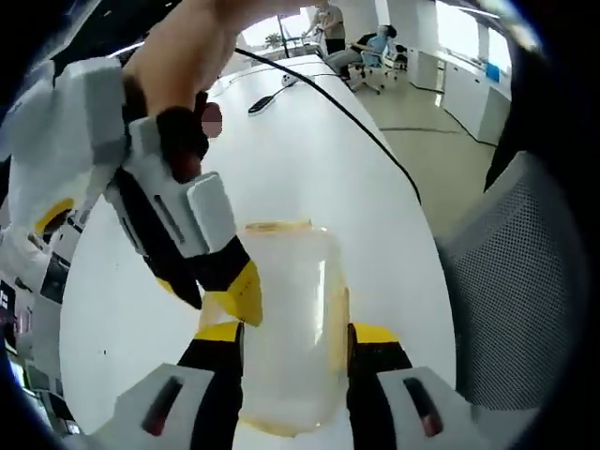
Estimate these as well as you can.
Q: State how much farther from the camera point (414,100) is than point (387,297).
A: 1.818 m.
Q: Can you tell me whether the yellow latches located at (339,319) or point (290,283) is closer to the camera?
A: The yellow latches located at (339,319).
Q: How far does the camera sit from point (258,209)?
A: 0.294 m.
